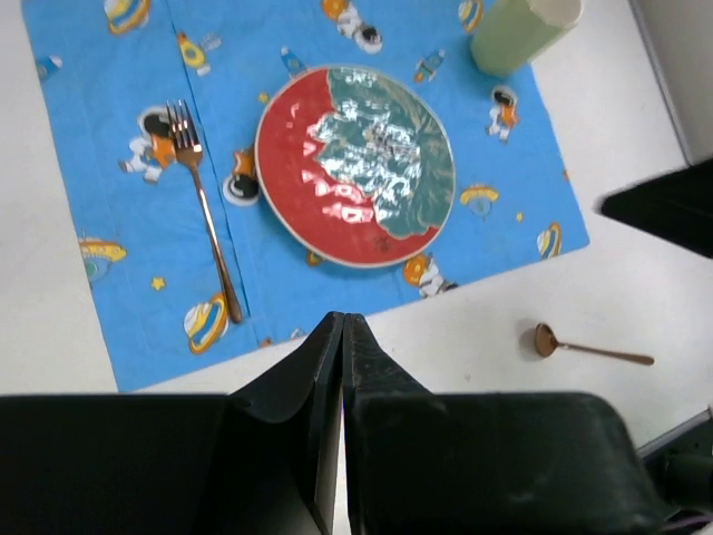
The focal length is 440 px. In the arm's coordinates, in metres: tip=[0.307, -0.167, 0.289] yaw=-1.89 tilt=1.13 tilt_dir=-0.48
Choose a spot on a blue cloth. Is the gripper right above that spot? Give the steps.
Blue cloth: at (109, 61)
Going straight down, the gripper lands at: (259, 352)
Offset right in the picture ≈ -0.150 m
Offset up in the picture ≈ 0.265 m
Picture right, in the arm's axes = (cos(yaw), sin(yaw)) = (cos(-1.89), sin(-1.89)) = (-0.314, -0.949)
Picture up, in the arm's axes = (-sin(yaw), cos(yaw)) = (0.949, -0.314)
Move = offset right * picture right + offset up * picture up = -0.150 * (-0.314, -0.949) + 0.265 * (0.949, -0.314) = (0.299, 0.059) m
Target = tip + move = (0.307, -0.167) + (0.299, 0.059) = (0.606, -0.108) m
Distance to move = sqrt(0.299^2 + 0.059^2) = 0.305 m
Lined up (within 0.02 m)? 0.305 >= 0.02, so no
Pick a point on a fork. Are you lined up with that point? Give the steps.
Fork: at (184, 136)
Going straight down, the gripper lands at: (259, 352)
Offset right in the picture ≈ -0.079 m
Offset up in the picture ≈ 0.202 m
Picture right, in the arm's axes = (cos(yaw), sin(yaw)) = (cos(-1.89), sin(-1.89)) = (-0.314, -0.949)
Picture up, in the arm's axes = (-sin(yaw), cos(yaw)) = (0.949, -0.314)
Move = offset right * picture right + offset up * picture up = -0.079 * (-0.314, -0.949) + 0.202 * (0.949, -0.314) = (0.217, 0.012) m
Target = tip + move = (0.307, -0.167) + (0.217, 0.012) = (0.524, -0.155) m
Distance to move = sqrt(0.217^2 + 0.012^2) = 0.217 m
Lined up (within 0.02 m)? 0.217 >= 0.02, so no
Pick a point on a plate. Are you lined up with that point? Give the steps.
Plate: at (354, 158)
Going straight down, the gripper lands at: (259, 352)
Offset right in the picture ≈ 0.089 m
Offset up in the picture ≈ 0.201 m
Picture right, in the arm's axes = (cos(yaw), sin(yaw)) = (cos(-1.89), sin(-1.89)) = (-0.314, -0.949)
Picture up, in the arm's axes = (-sin(yaw), cos(yaw)) = (0.949, -0.314)
Move = offset right * picture right + offset up * picture up = 0.089 * (-0.314, -0.949) + 0.201 * (0.949, -0.314) = (0.163, -0.148) m
Target = tip + move = (0.307, -0.167) + (0.163, -0.148) = (0.470, -0.315) m
Distance to move = sqrt(0.163^2 + (-0.148)^2) = 0.220 m
Lined up (within 0.02 m)? 0.220 >= 0.02, so no
